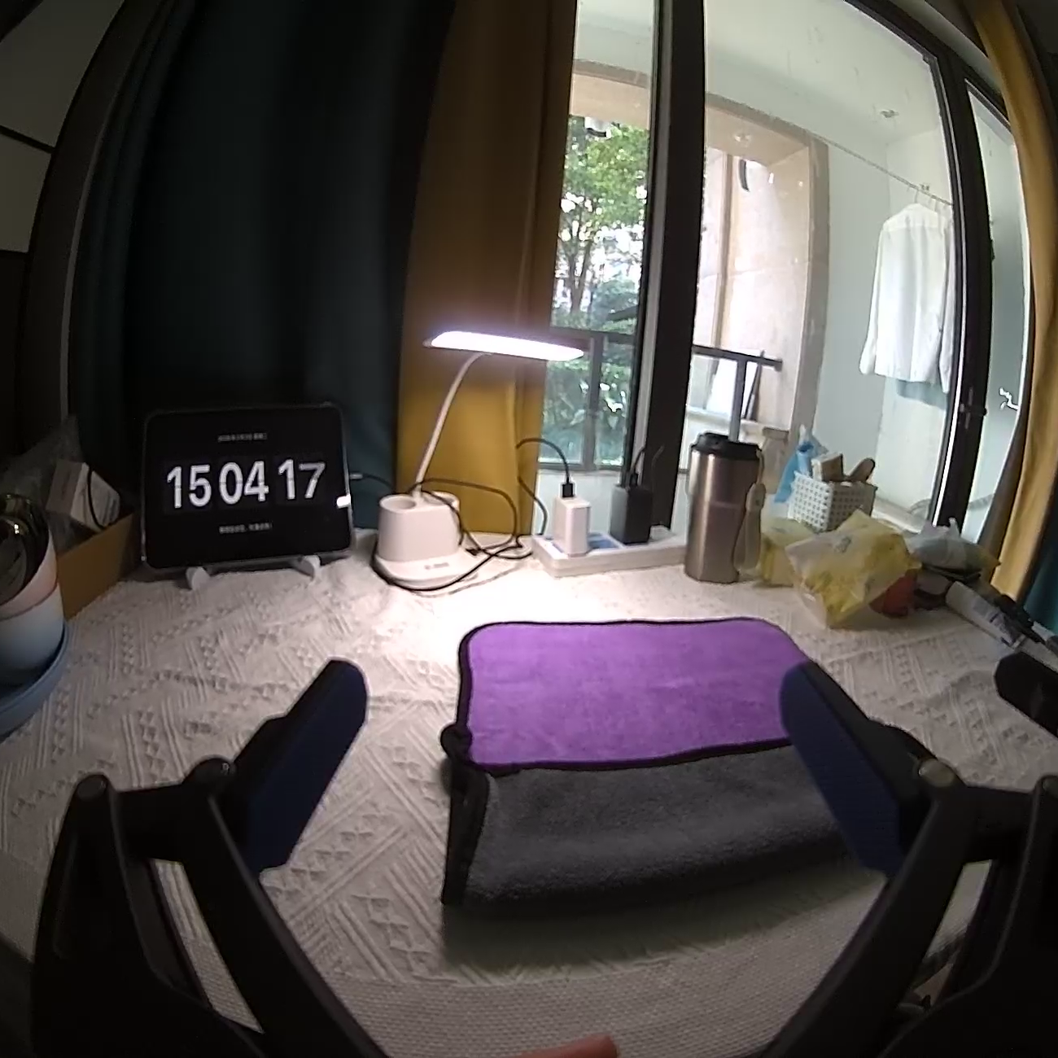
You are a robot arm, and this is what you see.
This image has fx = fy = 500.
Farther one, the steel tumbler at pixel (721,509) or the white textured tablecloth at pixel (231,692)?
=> The steel tumbler
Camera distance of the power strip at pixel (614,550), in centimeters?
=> 57.7 centimeters
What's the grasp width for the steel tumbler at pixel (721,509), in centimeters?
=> 6.5 centimeters
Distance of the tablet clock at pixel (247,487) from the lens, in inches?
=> 18.2 inches
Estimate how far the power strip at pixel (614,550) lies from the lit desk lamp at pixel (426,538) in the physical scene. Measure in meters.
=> 0.213 meters
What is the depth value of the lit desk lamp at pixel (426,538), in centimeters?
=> 52.8 centimeters
